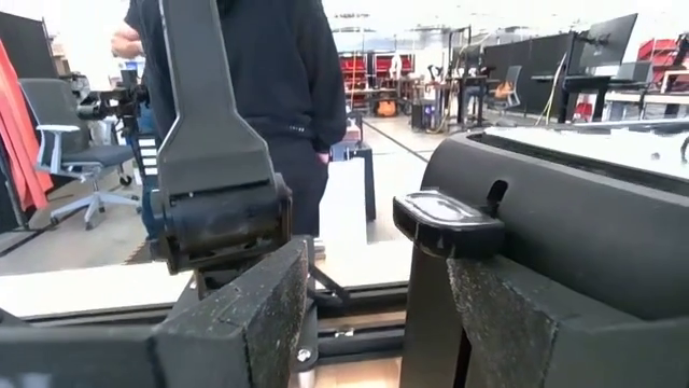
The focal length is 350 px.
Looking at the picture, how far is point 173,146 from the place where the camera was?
21.8 centimetres

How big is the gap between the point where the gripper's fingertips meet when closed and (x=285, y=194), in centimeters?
14.5

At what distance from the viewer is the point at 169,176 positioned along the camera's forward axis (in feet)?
0.694

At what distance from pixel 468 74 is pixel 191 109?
16.898 feet

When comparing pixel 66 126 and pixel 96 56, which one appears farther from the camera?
pixel 96 56

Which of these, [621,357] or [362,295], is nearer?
[621,357]

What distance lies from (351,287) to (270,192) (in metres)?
0.136

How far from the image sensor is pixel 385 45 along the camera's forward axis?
15.718ft

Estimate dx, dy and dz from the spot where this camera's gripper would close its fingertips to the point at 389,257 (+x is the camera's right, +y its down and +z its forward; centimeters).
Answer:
(4.4, 5.7, 30.3)

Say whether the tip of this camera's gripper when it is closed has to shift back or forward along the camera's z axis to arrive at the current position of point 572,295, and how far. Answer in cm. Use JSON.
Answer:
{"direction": "back", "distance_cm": 4.5}

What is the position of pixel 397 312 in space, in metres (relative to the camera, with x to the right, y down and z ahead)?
(0.047, 0.102, 0.299)

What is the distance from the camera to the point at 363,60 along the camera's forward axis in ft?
15.882

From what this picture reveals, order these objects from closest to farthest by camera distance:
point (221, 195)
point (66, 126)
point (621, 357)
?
point (621, 357)
point (221, 195)
point (66, 126)

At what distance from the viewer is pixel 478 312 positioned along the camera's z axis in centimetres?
8.7

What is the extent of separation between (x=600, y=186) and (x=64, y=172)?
312.5 centimetres

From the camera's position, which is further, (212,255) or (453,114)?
(453,114)

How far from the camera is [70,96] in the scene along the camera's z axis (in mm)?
2613

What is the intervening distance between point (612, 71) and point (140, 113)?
3597 millimetres

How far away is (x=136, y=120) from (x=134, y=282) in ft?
4.762

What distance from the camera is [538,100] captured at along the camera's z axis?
12.980ft

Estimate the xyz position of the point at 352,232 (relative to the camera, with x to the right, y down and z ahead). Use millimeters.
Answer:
(43, 184, 1633)

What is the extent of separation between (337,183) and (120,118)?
38.61 inches

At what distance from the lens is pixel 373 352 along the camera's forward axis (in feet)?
0.868

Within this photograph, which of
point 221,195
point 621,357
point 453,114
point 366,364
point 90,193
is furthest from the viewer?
point 453,114

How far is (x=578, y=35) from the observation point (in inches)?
120.89

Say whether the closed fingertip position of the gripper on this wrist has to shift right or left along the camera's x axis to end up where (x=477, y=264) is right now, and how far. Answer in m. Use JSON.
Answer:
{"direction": "right", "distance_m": 0.023}

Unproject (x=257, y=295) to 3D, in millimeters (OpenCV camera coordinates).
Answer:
(-16, 20, 67)
